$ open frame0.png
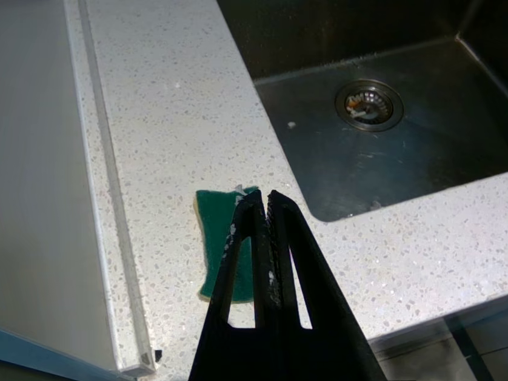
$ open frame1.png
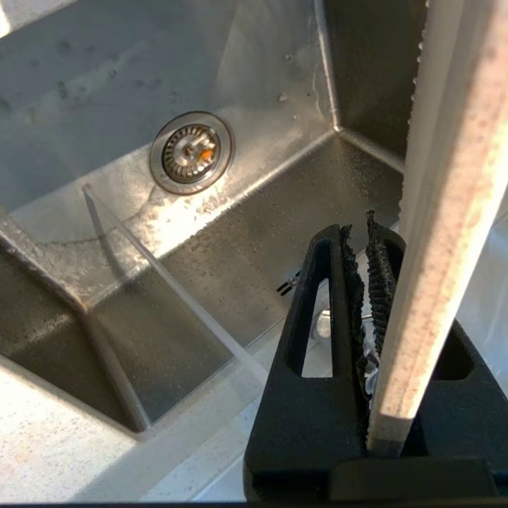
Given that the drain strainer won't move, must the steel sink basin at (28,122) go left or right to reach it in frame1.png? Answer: right
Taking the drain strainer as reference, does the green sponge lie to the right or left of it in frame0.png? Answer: left
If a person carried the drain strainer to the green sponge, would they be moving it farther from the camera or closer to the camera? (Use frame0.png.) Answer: closer
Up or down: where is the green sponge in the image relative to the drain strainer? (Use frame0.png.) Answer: down
